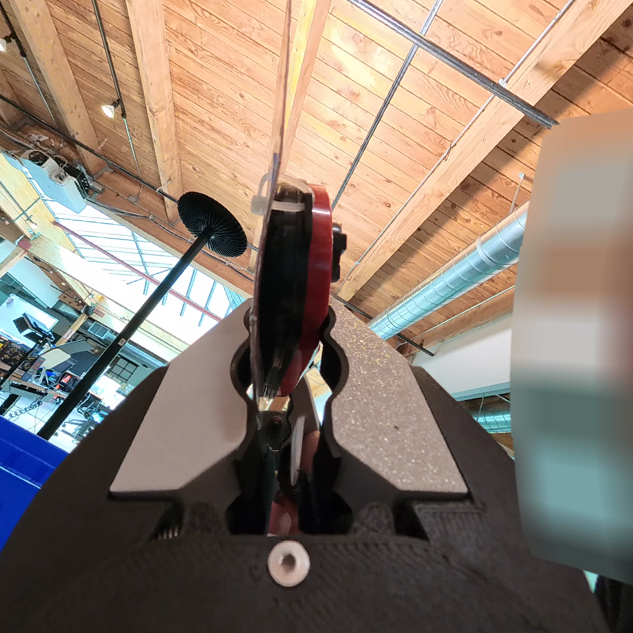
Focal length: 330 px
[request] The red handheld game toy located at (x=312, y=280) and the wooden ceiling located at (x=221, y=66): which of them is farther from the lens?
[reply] The wooden ceiling.
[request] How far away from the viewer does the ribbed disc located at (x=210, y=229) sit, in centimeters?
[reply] ~167.9 centimeters.
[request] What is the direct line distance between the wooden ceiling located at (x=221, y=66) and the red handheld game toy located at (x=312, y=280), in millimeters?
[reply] ~3412 millimeters.
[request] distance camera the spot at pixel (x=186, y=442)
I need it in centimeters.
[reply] ~6.8 centimeters.
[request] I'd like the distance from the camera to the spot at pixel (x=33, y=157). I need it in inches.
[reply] ~141.1 inches.
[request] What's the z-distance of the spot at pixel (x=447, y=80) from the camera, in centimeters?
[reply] ~222.6 centimeters.
